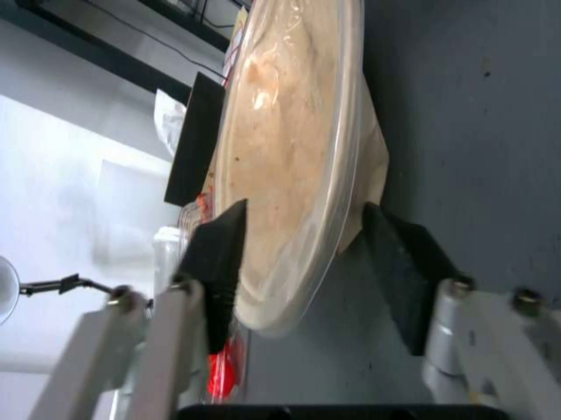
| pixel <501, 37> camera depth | 119mm. |
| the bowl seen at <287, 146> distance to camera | 212mm. |
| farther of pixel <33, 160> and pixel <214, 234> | Pixel <33, 160>. |
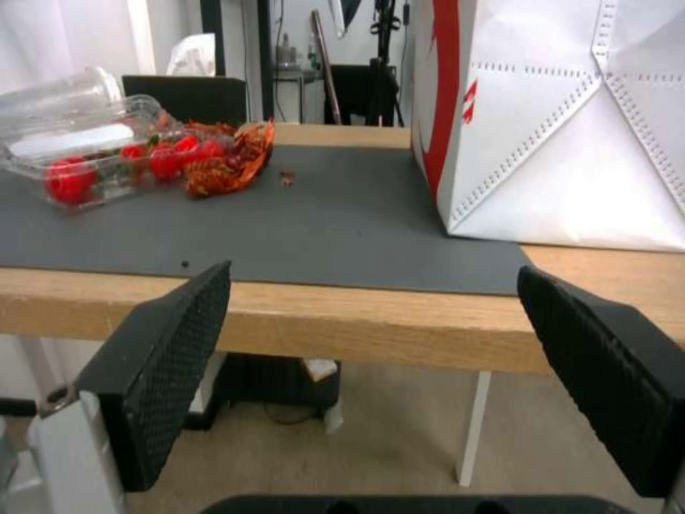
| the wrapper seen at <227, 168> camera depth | 372mm. |
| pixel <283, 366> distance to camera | 1250mm. |
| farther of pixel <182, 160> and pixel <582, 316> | Pixel <182, 160>. |
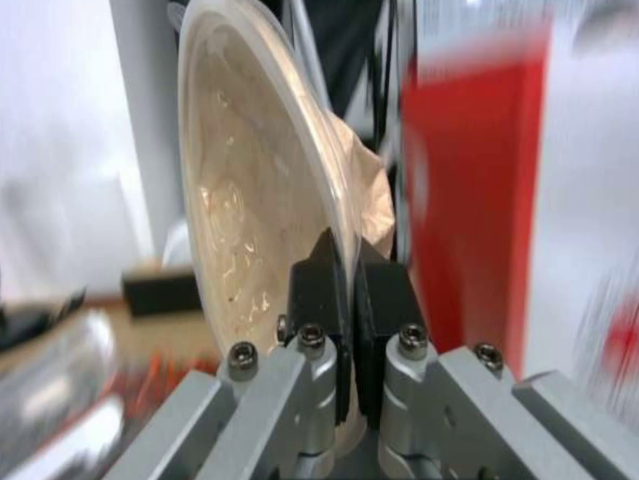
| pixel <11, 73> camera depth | 689mm. |
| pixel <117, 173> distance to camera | 742mm. |
